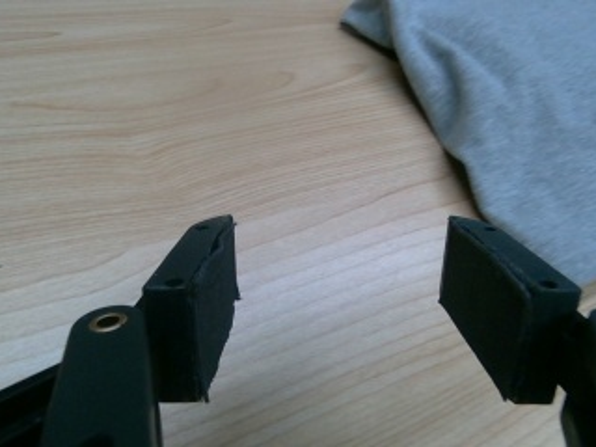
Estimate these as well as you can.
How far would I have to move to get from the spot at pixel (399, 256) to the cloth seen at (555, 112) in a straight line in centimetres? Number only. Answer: 12.0
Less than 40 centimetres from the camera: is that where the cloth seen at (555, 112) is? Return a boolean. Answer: True
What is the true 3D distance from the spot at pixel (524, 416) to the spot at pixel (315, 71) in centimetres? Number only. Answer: 19.9
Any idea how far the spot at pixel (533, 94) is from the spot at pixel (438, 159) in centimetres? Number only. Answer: 6.0
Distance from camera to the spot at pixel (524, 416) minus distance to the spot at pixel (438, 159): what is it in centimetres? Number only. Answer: -7.2
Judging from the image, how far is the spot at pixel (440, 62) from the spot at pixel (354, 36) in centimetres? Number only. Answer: 7.4
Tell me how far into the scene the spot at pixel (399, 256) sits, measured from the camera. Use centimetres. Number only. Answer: 17.0
